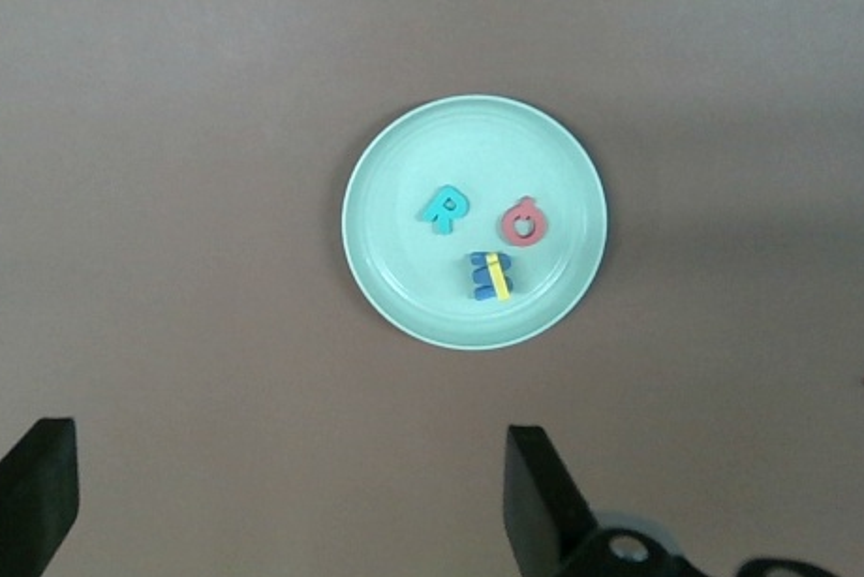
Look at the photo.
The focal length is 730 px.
the pale mint-green round plate seen at 496,149 width estimate ... 19.8 centimetres
